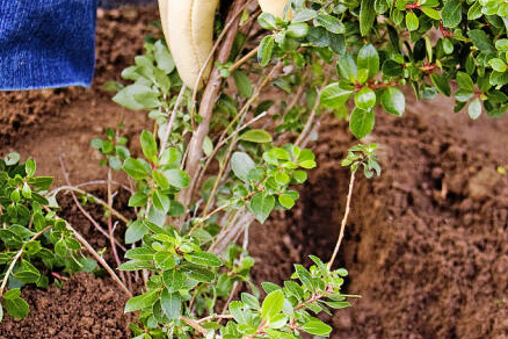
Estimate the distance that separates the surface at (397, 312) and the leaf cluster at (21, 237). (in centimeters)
30.1
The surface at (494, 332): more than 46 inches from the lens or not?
No.
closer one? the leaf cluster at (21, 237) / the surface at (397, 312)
leaf cluster at (21, 237)
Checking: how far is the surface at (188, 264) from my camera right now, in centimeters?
55.4
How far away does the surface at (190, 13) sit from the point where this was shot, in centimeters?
59.2
